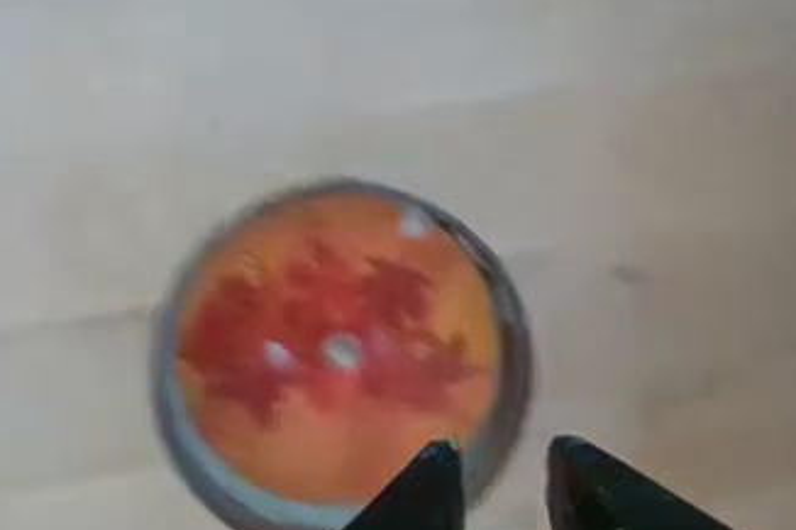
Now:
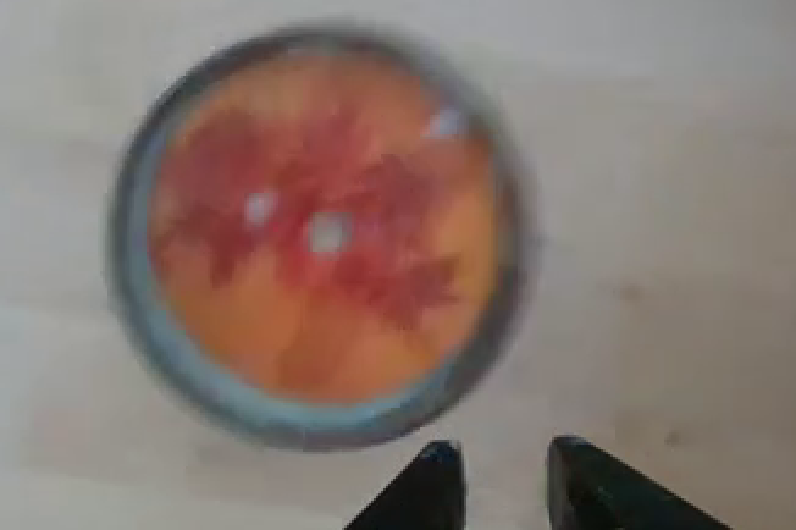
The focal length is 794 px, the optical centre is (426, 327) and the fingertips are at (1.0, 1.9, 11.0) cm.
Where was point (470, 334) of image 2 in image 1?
[496, 392]
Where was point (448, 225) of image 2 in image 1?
[444, 309]
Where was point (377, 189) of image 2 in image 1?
[373, 300]
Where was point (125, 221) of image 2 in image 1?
[165, 402]
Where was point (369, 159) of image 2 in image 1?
[358, 278]
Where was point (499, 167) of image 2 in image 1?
[470, 241]
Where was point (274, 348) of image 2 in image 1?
[331, 467]
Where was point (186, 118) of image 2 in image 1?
[190, 302]
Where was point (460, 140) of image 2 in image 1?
[429, 232]
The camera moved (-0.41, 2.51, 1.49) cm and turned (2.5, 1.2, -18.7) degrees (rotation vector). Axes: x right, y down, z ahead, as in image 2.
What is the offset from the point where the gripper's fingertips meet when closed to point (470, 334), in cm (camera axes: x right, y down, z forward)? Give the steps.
Same point in image 1: (496, 392)
Lens distortion: small
With the camera's turn undone = (496, 392) rotated by (-2.5, -1.2, 18.7) degrees = (450, 443)
Parallax in y = 443 − 334 = 109 px
Pixels from centre = 443 − 327 = 116 px
Depth = (focal length × move down − pixels from centre × move ahead) ÷ parallax = (794 × 2.51 − 116 × 1.49) ÷ 109 = (1992.94 − 172.84) ÷ 109 = 1820.1 ÷ 109 = 16.7 cm
Right of the camera = (x − centre x) × depth ÷ focal length = (470 − 426) × 16.7 ÷ 794 = 0.9 cm
Down from the camera = (y − centre y) × depth ÷ focal length = (334 − 327) × 16.7 ÷ 794 = 0.1 cm
From the fingertips = (right, down, depth) − fingertips = (0.9, 0.1, 16.7) − (1.0, 1.9, 11.0) = (-0.1, -1.8, 5.7) cm
Between the fingers? no
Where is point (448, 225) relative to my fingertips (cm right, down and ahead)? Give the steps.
Same point in image 1: (444, 309)
Lens distortion: small
With the camera's turn undone = (444, 309) rotated by (-2.5, -1.2, 18.7) degrees = (427, 347)
Parallax in y = 347 − 225 = 122 px
Pixels from centre = 347 − 327 = 20 px
Depth = (focal length × move down − pixels from centre × move ahead) ÷ parallax = (794 × 2.51 − 20 × 1.49) ÷ 122 = (1992.94 − 29.8) ÷ 122 = 1963.14 ÷ 122 = 16.1 cm
Right of the camera = (x − centre x) × depth ÷ focal length = (448 − 426) × 16.1 ÷ 794 = 0.4 cm
Down from the camera = (y − centre y) × depth ÷ focal length = (225 − 327) × 16.1 ÷ 794 = -2.1 cm
From the fingertips = (right, down, depth) − fingertips = (0.4, -2.1, 16.1) − (1.0, 1.9, 11.0) = (-0.6, -4.0, 5.1) cm
Between the fingers? no
